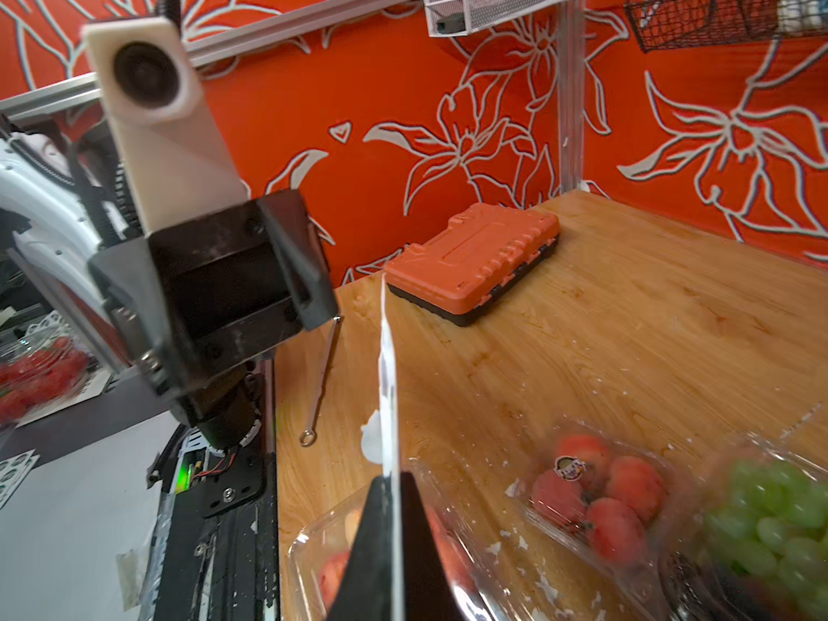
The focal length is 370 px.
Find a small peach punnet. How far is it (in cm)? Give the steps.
Location: (612, 511)
Edges: (578, 556), (660, 456)
Size in pixels = √((660 - 578)² + (556 - 456)²) = 129 px
Real size ≈ 10.3 cm
Distance from the camera = focal length × real size / size in pixels = 370 × 10.3 / 129 = 29.5 cm
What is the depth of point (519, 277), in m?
0.591
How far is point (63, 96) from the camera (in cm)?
52.9
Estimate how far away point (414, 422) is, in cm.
43.5
